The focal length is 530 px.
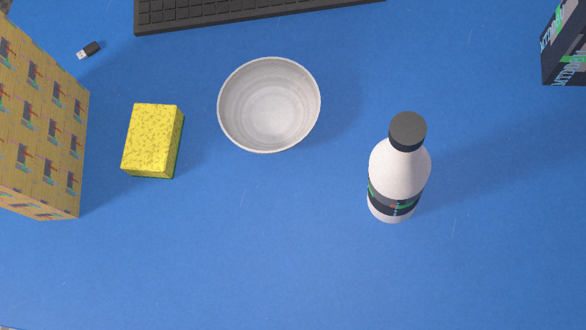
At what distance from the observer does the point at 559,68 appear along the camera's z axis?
621 millimetres

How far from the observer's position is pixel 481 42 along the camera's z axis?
69.2cm

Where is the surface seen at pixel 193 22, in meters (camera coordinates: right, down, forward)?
(-0.140, -0.200, 0.740)

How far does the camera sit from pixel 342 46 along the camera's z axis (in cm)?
71.5

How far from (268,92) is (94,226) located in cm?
28.4

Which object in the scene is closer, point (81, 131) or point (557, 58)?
point (557, 58)

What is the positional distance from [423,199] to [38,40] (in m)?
0.60

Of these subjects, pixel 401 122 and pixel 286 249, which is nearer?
pixel 401 122

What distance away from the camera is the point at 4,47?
22.04 inches

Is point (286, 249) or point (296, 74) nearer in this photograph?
point (286, 249)

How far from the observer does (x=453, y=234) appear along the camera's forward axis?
0.62 meters

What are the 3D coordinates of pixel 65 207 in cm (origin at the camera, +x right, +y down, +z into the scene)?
(-28.2, 5.3, 65.5)

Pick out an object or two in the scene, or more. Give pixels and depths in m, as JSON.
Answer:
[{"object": "bottle", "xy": [399, 169], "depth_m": 0.473}, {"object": "bowl", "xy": [268, 105], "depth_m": 0.697}, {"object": "sponge", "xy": [153, 140], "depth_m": 0.665}, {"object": "USB stick", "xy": [88, 51], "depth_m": 0.751}]

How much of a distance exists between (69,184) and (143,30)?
0.24m

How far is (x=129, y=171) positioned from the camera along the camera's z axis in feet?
2.20

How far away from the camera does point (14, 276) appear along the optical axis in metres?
0.67

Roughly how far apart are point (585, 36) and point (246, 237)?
44.2 cm

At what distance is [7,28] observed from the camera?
1.861 ft
